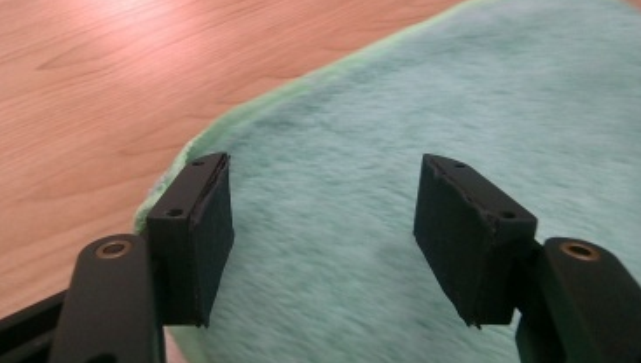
**Question:** I wonder if the surface at (67, 138) is further away from the camera than the surface at (453, 82). True or false?
**Answer:** False

**Question:** distance camera the surface at (184, 11)
**Answer:** The camera is 16.8 cm from the surface at (184, 11).

**Question:** Roughly how far is the surface at (63, 114) from the surface at (25, 28) in the actual scene?
**Answer:** They're about 5.3 cm apart.

